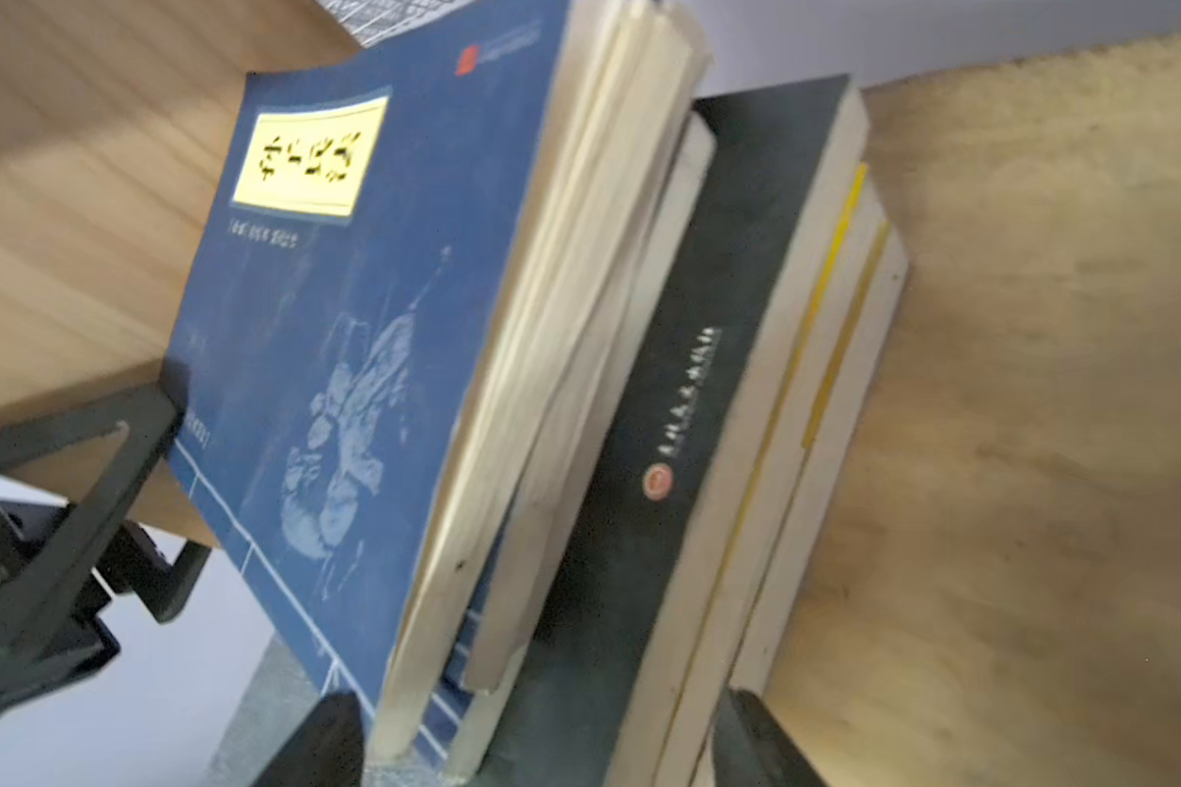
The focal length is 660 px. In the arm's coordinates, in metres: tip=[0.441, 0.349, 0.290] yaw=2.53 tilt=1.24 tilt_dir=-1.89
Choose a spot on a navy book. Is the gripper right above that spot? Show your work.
Navy book: at (350, 262)
Spot straight below the gripper: (609, 747)
Gap right in the image: about -0.035 m
Gap up in the image: about 0.094 m
Image right, in the arm's axes = (cos(yaw), sin(yaw)) = (cos(2.53), sin(2.53)) = (-0.819, 0.574)
Image up, in the arm's axes = (-sin(yaw), cos(yaw)) = (-0.574, -0.819)
Move = gap right * image right + gap up * image up = -0.035 * (-0.819, 0.574) + 0.094 * (-0.574, -0.819) = (-0.025, -0.097) m
New position = tip + move = (0.441, 0.349) + (-0.025, -0.097) = (0.416, 0.252) m
Distance to move = sqrt((-0.025)^2 + (-0.097)^2) = 0.100 m
Lined up (within 0.02 m)? 0.100 >= 0.02, so no
